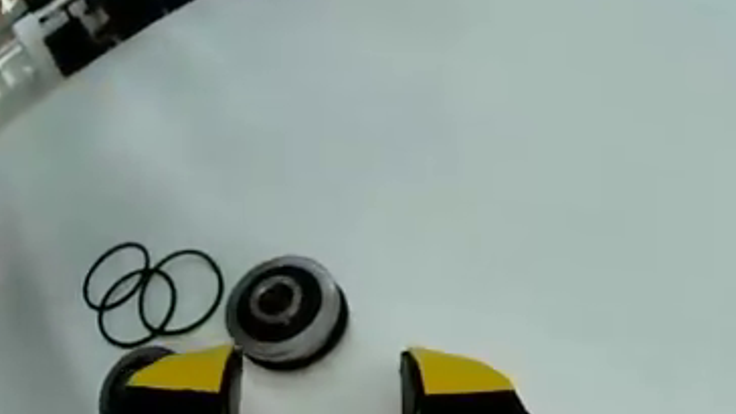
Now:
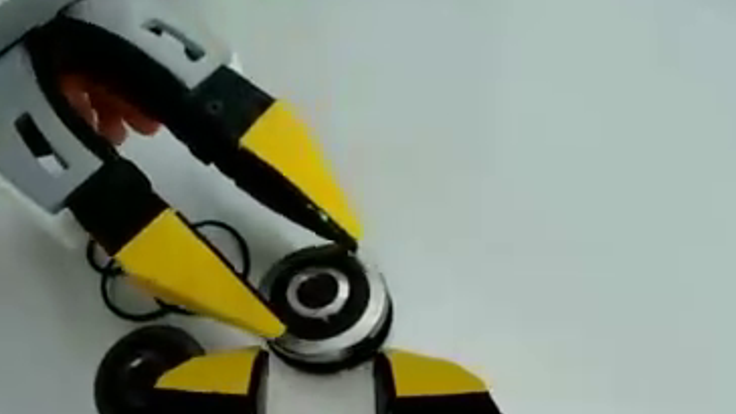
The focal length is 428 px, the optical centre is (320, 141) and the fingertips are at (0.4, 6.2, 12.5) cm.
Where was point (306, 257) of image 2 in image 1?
[266, 269]
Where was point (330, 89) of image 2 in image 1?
[288, 109]
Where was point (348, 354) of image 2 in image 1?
[313, 351]
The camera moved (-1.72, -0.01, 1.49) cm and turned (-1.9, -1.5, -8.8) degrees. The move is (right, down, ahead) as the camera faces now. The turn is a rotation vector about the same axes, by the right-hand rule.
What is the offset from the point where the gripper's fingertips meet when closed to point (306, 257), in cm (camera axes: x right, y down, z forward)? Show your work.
In image 1: (266, 269)
Lens distortion: small
With the camera's turn undone = (266, 269) rotated by (1.9, 1.5, 8.8) degrees = (260, 245)
Shift in x = 260 - 306 = -46 px
Pixels from centre = 260 - 320 = -60 px
Depth = (focal length * move right - pixels from centre * move ahead) / shift = (428 * (-1.72) - (-60) * 1.49) / (-46) = (-736.16 - (-89.4)) / (-46) = -646.76 / (-46) = 14.1 cm
Right of the camera = (x - centre x) * depth / focal length = (306 - 320) * 14.1 / 428 = -0.5 cm
Down from the camera = (y - centre y) * depth / focal length = (257 - 141) * 14.1 / 428 = 3.8 cm
From the fingertips = (right, down, depth) - fingertips = (-0.5, 3.8, 14.1) - (0.4, 6.2, 12.5) = (-0.9, -2.4, 1.6) cm
Would the fingertips close on that exact spot? no
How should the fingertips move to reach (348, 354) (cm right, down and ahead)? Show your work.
In image 1: (313, 351)
Lens distortion: too large to triangulate
Estimated depth ~ 11.3 cm
Right of the camera ~ 0.8 cm
Down from the camera ~ 6.2 cm
From the fingertips = (right, down, depth) - fingertips = (0.8, 6.2, 11.3) - (0.4, 6.2, 12.5) = (0.4, 0.0, -1.2) cm
Would the fingertips close on that exact spot? yes
